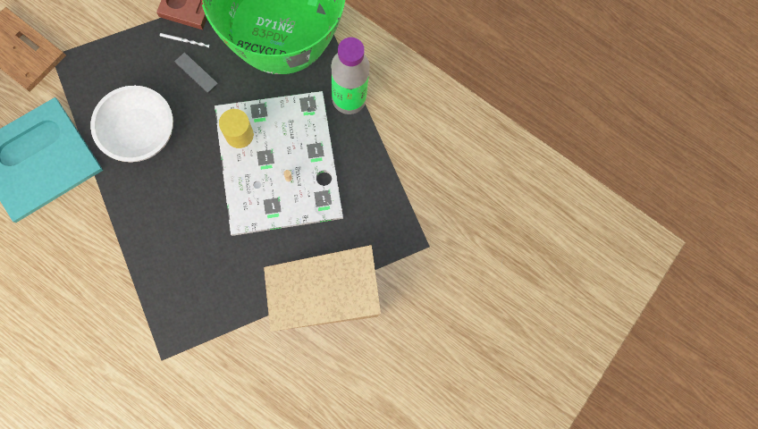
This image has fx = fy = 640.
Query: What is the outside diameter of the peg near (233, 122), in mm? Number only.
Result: 37
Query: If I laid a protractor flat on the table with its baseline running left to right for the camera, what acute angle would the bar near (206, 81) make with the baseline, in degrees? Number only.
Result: 43
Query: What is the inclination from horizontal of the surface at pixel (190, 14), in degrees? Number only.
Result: 0
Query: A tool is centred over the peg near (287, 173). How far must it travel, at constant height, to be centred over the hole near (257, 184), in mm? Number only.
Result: 41
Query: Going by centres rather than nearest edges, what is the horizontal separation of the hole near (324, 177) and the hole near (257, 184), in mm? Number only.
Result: 86
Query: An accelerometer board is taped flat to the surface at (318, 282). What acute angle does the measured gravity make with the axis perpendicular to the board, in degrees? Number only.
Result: 28
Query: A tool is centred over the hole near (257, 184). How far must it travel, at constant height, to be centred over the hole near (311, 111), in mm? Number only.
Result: 123
